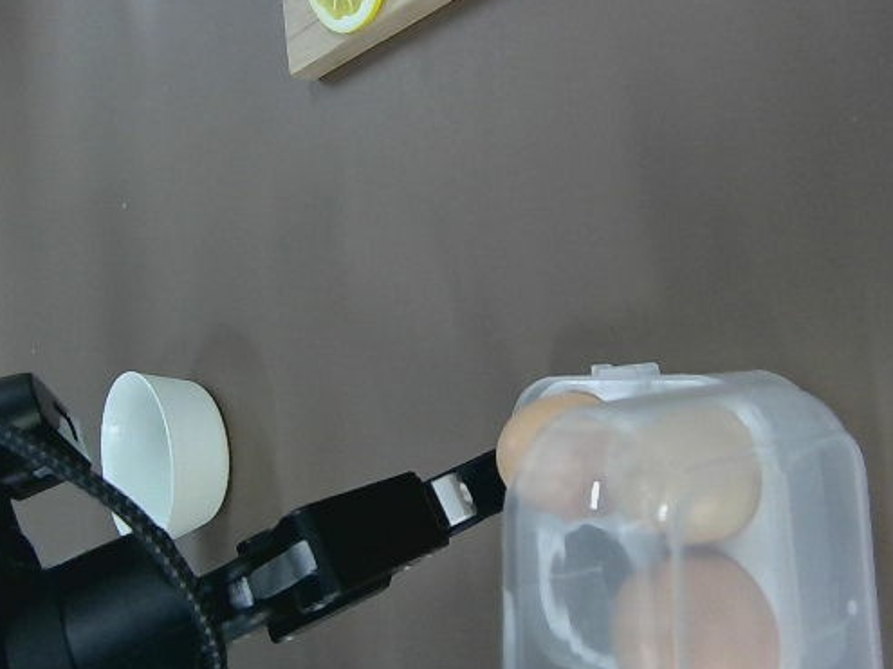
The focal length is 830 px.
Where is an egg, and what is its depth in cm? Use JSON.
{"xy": [700, 615], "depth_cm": 21.0}
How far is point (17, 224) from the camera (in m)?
0.91
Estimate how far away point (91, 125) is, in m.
0.73
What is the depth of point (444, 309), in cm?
39.0
